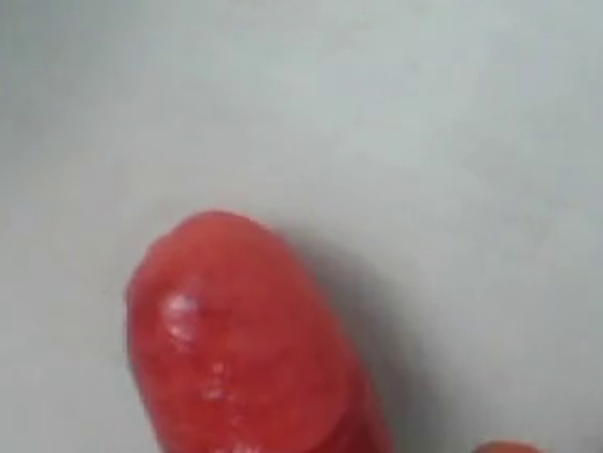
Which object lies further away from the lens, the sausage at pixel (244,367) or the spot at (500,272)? spot at (500,272)
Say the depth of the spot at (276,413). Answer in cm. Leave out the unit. 11.8
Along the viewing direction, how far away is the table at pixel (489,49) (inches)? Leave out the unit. 5.7
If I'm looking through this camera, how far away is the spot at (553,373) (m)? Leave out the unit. 0.154
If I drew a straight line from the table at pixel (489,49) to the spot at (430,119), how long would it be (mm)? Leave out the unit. 12
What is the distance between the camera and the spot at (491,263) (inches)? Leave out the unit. 5.9
